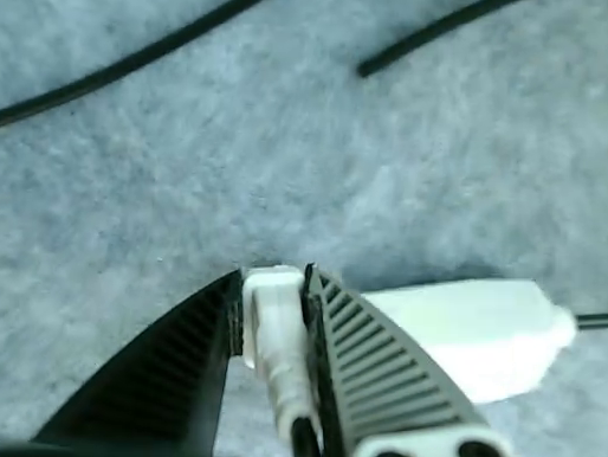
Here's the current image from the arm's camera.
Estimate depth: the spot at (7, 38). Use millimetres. The z-distance from the camera to the spot at (7, 38) is 112 millimetres.
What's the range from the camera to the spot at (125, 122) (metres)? The spot at (125, 122) has a depth from the camera of 0.121 metres.
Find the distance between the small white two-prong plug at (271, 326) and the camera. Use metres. The small white two-prong plug at (271, 326) appears at a camera distance of 0.117 metres.
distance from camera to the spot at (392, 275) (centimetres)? From the viewpoint of this photo, the spot at (392, 275) is 14.3 centimetres away.
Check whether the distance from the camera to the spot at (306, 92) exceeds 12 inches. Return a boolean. false
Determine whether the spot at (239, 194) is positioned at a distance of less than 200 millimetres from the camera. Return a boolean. true
